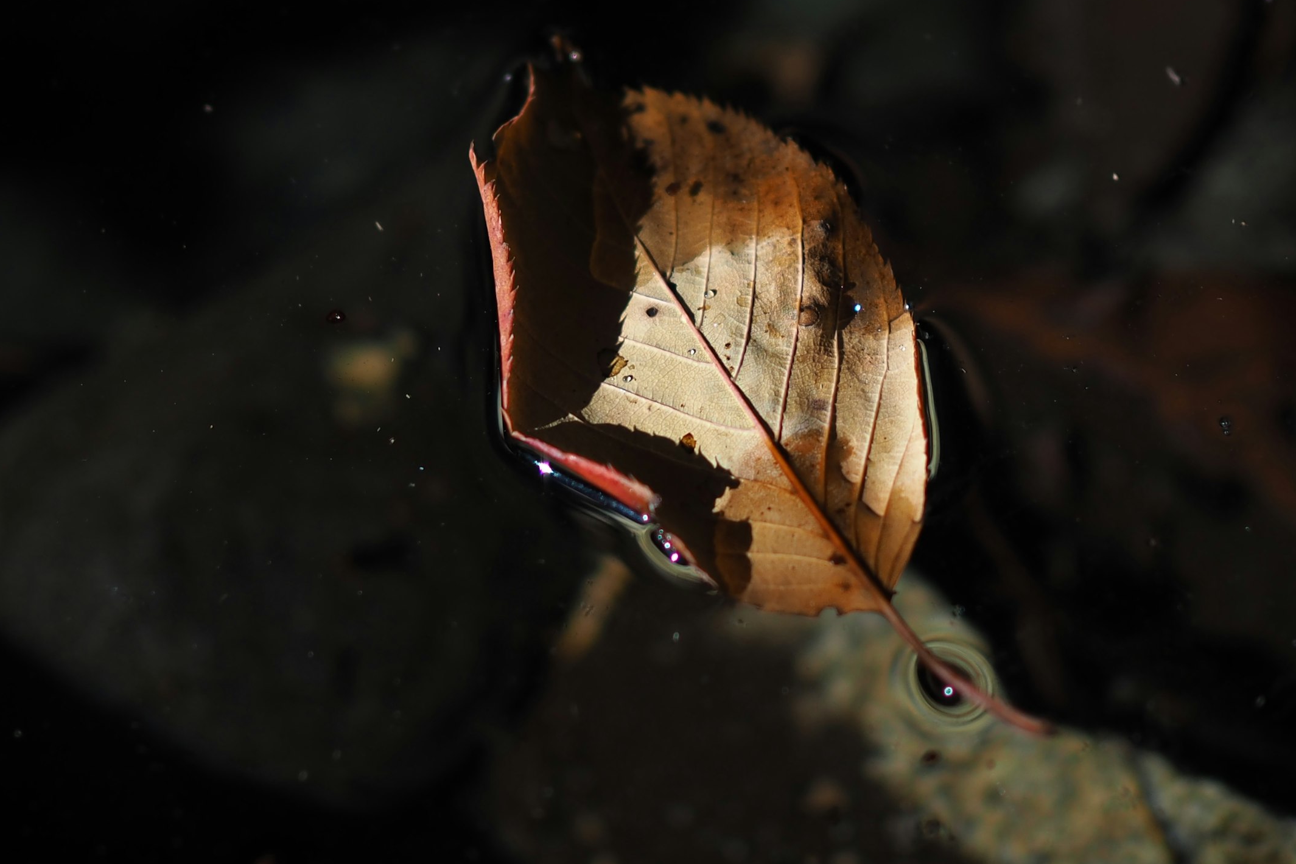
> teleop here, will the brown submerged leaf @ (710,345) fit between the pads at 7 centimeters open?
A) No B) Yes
B) Yes
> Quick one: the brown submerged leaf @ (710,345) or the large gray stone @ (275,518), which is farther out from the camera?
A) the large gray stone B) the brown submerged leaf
A) the large gray stone
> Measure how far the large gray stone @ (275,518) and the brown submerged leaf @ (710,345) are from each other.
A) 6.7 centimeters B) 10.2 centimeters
A) 6.7 centimeters
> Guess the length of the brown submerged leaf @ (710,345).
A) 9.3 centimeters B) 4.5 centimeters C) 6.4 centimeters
A) 9.3 centimeters
